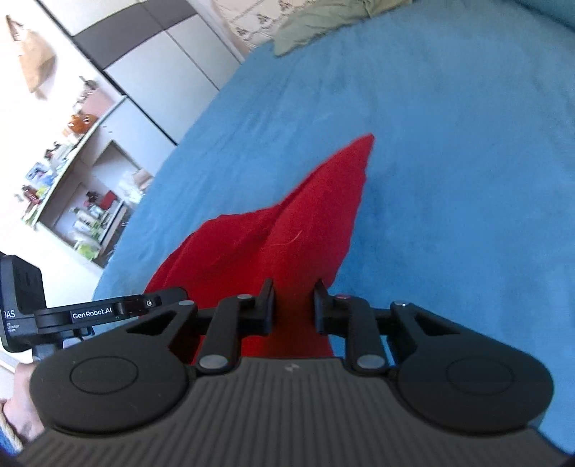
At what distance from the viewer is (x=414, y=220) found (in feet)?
0.692

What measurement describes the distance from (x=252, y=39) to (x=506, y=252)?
5.309 feet

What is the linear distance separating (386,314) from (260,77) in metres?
0.877

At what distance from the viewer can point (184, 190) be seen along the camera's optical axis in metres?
0.512

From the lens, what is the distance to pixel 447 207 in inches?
7.79

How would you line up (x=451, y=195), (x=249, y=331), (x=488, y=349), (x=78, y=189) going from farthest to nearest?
1. (x=78, y=189)
2. (x=451, y=195)
3. (x=249, y=331)
4. (x=488, y=349)

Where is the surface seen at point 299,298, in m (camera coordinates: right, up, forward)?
(0.004, -0.034, 0.123)

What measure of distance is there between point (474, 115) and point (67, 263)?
1361 mm

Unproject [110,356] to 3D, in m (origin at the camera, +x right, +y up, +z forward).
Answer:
(-0.046, -0.033, 0.050)

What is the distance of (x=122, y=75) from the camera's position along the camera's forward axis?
78.7 centimetres

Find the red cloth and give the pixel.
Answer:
(287, 236)

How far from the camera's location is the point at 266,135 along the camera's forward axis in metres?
0.466

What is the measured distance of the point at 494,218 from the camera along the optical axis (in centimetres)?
16.6

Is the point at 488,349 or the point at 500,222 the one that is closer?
the point at 488,349

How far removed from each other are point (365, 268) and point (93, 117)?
1053mm

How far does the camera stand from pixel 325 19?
774mm

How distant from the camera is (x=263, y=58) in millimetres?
972

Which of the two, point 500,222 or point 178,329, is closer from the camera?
point 178,329
